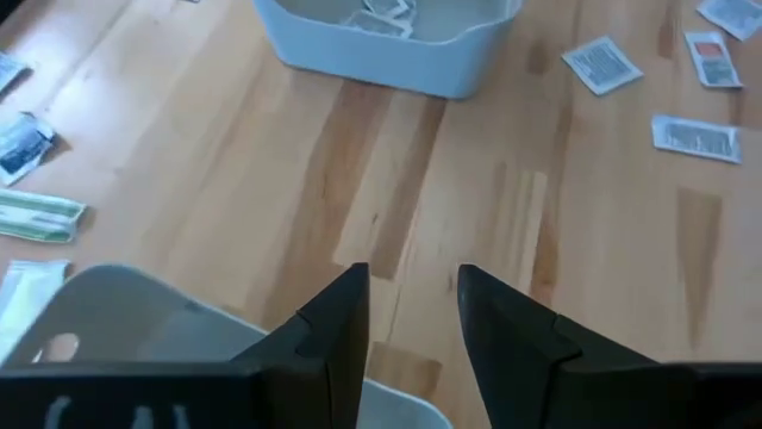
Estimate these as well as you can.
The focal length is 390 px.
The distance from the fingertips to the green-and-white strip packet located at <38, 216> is 12 in.
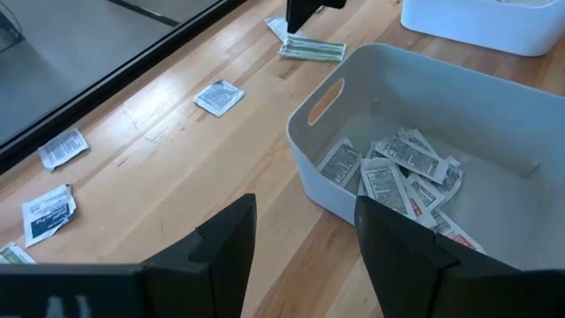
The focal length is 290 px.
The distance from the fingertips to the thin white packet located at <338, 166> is 7 in.
